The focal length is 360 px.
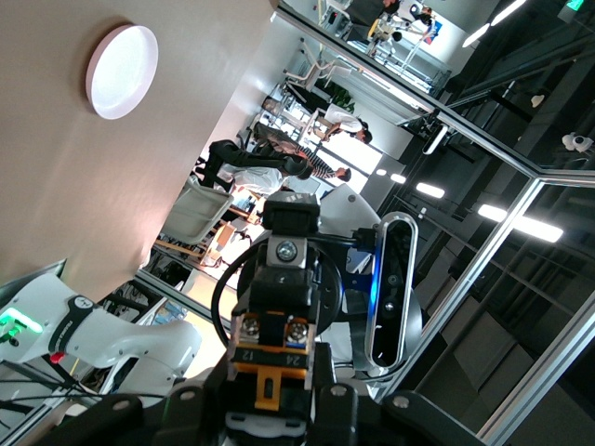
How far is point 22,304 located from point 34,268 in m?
0.084

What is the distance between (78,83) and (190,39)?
35.1 cm

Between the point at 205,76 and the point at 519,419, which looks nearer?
the point at 519,419

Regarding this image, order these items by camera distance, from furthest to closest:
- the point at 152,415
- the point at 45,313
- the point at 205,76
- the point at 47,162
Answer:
1. the point at 205,76
2. the point at 45,313
3. the point at 47,162
4. the point at 152,415

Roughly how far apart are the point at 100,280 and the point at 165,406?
126.5 centimetres

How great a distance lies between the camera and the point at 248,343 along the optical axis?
12.2 cm

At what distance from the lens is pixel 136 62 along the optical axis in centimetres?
70.2

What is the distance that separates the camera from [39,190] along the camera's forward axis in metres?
0.667

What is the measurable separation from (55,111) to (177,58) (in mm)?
357

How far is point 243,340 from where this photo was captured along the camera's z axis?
0.123 m

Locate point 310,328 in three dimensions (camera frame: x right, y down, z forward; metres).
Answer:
(0.004, 0.035, 0.124)

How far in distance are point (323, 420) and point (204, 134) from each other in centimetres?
137.0

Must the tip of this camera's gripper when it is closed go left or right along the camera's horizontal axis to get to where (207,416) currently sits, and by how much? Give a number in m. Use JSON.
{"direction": "left", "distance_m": 0.017}

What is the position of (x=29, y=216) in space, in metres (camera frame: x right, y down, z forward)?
(-0.517, -0.019, 0.681)

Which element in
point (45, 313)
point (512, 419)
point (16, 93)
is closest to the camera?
point (16, 93)

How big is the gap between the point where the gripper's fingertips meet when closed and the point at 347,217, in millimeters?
173

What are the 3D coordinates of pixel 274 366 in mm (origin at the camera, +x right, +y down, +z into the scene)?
(-8, 45, 117)

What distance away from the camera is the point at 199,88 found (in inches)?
42.47

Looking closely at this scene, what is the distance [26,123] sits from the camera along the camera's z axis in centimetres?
55.4

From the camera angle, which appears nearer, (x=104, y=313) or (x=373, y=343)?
(x=373, y=343)

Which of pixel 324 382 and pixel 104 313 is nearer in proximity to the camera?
pixel 324 382

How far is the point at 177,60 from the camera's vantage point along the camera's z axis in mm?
868

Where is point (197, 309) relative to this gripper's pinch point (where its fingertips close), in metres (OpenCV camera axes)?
(-0.441, 0.302, 1.414)

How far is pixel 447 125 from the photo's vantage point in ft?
4.005

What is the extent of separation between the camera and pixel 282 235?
148 mm

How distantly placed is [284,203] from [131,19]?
673 mm

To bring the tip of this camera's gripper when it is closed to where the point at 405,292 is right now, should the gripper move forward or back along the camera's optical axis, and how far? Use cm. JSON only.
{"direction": "forward", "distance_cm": 9.0}
